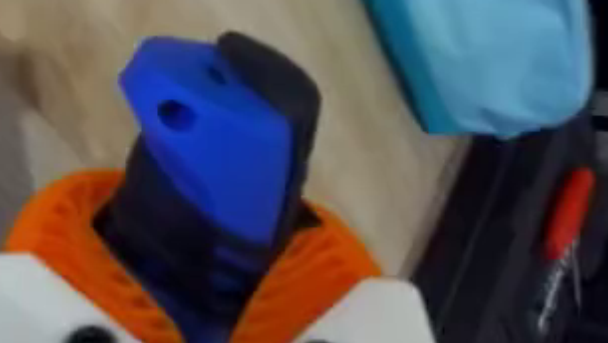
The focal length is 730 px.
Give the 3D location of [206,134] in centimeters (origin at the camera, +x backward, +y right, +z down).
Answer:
(-15.1, -2.1, -0.8)

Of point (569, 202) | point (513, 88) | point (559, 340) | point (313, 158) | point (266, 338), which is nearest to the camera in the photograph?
point (266, 338)

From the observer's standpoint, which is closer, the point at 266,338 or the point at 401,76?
the point at 266,338

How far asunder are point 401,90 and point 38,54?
0.262 metres

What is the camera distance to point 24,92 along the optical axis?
0.782 ft

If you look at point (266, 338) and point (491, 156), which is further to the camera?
point (491, 156)

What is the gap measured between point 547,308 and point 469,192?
0.096 m

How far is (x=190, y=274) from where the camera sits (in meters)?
0.163

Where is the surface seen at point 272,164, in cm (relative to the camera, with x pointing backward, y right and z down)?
(-15.4, -0.7, -0.1)

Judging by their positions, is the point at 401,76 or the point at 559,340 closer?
the point at 401,76

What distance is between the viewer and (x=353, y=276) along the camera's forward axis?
15.7cm

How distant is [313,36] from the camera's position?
37.5 centimetres

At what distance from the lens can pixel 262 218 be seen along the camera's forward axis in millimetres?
158

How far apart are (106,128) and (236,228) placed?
12.9 cm

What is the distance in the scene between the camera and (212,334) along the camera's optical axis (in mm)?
164

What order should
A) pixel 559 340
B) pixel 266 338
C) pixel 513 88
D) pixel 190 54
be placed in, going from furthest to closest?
1. pixel 559 340
2. pixel 513 88
3. pixel 190 54
4. pixel 266 338

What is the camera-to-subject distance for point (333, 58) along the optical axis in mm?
391

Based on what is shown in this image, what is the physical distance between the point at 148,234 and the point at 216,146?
0.091 feet

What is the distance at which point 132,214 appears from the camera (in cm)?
16.3

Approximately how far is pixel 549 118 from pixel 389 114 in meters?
0.089

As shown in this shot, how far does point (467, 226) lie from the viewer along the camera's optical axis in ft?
1.638

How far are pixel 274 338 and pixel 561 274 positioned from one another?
0.438 meters

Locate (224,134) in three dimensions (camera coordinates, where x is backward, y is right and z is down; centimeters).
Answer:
(-15.1, -1.7, -0.8)
